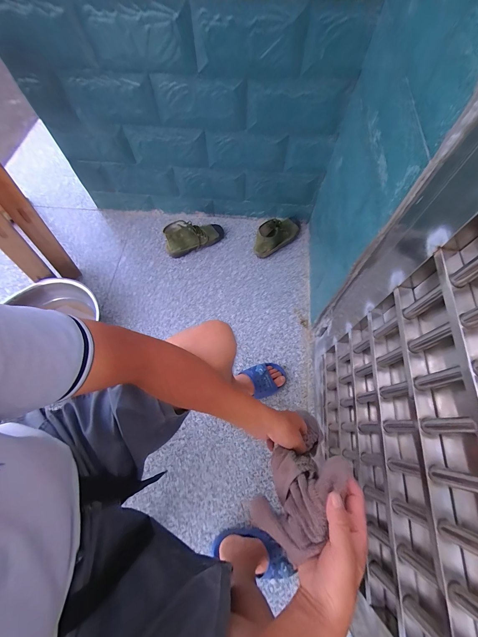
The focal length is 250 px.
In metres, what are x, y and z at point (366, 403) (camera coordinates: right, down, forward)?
(0.263, 0.175, 0.525)

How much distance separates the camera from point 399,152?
432 millimetres

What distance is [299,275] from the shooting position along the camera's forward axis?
1.058 m

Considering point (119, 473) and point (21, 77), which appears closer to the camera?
point (119, 473)

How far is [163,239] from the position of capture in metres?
1.105

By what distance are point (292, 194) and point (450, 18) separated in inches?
28.55

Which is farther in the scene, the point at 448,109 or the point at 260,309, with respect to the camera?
the point at 260,309

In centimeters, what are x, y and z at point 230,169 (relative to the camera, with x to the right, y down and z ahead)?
(-3.2, -57.7, 98.4)

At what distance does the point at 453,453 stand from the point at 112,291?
3.507ft

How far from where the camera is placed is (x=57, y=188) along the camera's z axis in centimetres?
118.6

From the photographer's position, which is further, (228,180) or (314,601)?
(228,180)

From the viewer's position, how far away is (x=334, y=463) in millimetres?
361

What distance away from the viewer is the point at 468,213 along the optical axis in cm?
29.1

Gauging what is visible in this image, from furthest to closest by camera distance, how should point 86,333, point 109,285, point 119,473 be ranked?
point 109,285 > point 119,473 > point 86,333

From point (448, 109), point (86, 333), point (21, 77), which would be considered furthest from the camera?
point (21, 77)

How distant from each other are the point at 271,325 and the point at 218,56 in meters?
0.801

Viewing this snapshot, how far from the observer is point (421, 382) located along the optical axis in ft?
1.145

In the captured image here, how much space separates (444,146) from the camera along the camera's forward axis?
0.330 metres

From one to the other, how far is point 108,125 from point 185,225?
0.383 m

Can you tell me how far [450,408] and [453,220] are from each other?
0.241 m

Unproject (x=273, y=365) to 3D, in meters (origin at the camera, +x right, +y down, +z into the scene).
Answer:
(0.117, 0.162, 0.870)

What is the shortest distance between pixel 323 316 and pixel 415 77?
21.76 inches

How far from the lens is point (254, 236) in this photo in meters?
1.137
